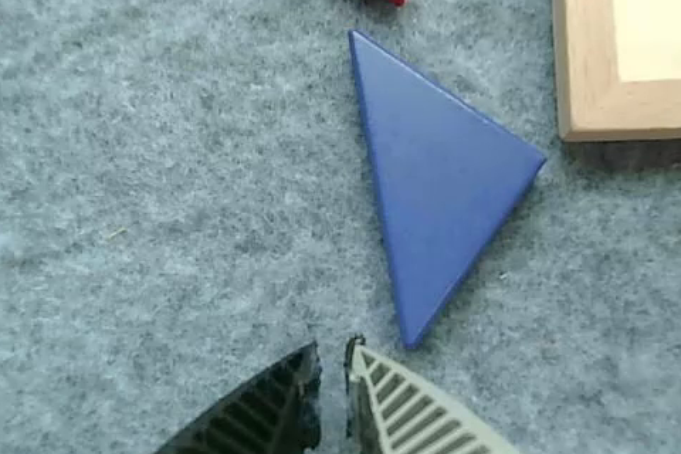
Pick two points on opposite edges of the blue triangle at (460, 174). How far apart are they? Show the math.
Real size: about 3.3 cm
Edge pixels: (375, 190), (543, 160)
Apparent size = sqrt((543 - 375)^2 + (190 - 160)^2) = 171 px
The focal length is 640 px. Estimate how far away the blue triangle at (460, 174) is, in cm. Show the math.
Depth = focal length * real size / apparent size = 640 * 3.3 / 171 = 12.4 cm
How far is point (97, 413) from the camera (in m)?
0.14
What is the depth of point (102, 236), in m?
0.14
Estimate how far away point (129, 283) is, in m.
0.14
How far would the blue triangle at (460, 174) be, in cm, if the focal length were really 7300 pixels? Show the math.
Depth = focal length * real size / apparent size = 7300 * 3.3 / 171 = 140.9 cm
